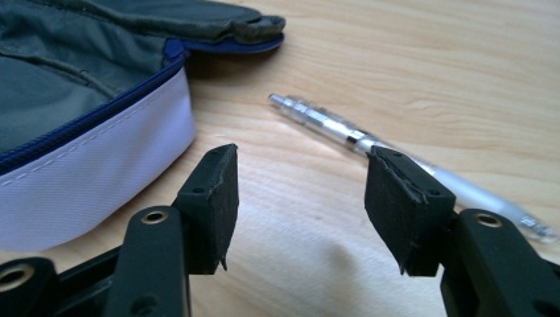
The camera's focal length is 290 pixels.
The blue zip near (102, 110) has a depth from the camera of 0.102 m.
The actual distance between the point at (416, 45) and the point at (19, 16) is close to 0.278 m.
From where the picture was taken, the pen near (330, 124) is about 0.154 m away.
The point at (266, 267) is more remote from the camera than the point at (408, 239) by 0.045 m.
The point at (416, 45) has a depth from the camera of 0.219 m.
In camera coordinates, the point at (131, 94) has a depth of 0.112 m.
